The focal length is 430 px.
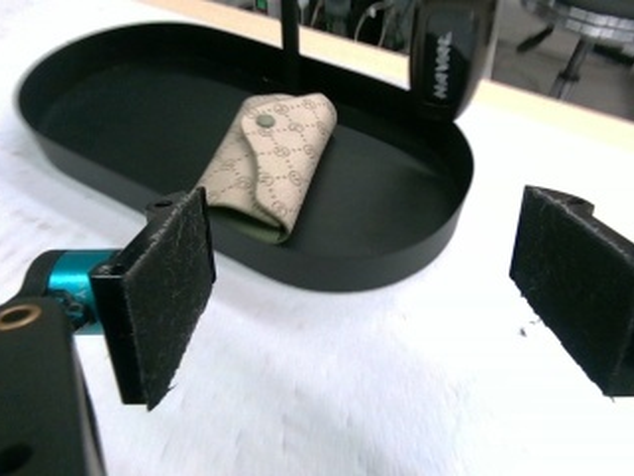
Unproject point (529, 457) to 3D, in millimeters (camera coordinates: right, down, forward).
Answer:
(85, 87, 168)

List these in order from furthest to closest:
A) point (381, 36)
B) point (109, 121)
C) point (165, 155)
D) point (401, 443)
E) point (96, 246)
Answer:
point (381, 36) → point (109, 121) → point (165, 155) → point (96, 246) → point (401, 443)

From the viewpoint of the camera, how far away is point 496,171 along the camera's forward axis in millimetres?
279

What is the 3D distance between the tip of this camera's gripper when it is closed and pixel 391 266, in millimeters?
95

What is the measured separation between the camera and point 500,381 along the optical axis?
188 mm

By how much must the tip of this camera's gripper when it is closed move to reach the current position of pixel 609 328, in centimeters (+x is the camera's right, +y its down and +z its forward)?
(4.2, 1.0, -3.5)

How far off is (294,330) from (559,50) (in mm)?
1898

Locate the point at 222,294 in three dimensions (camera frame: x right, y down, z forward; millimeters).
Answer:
(-46, 28, 215)

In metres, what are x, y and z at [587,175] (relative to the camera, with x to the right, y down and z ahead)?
(0.179, -0.041, 0.279)

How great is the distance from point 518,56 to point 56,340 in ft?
6.162

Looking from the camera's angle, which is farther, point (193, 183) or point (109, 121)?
point (109, 121)

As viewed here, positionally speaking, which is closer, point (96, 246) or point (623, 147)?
point (96, 246)

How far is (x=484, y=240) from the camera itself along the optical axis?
24.0 cm

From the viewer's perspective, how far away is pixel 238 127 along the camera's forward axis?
26.0cm

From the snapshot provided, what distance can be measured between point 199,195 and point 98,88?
0.924ft

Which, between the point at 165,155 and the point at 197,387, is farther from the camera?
the point at 165,155

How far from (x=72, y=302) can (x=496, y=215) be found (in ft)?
0.760

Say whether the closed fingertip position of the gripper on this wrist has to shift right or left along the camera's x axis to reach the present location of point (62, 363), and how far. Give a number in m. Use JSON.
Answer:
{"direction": "left", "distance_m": 0.045}

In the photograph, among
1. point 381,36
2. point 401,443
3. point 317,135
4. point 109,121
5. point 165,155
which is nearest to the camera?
point 401,443

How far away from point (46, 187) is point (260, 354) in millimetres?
173

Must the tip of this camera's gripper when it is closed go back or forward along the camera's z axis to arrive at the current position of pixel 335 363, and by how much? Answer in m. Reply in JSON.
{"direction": "forward", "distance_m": 0.081}

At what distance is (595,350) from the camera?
0.081 m

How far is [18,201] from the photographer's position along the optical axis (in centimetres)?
25.4

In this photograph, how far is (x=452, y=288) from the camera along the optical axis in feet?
0.721

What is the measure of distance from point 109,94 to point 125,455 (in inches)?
10.16

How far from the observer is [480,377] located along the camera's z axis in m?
0.189

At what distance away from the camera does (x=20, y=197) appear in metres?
0.255
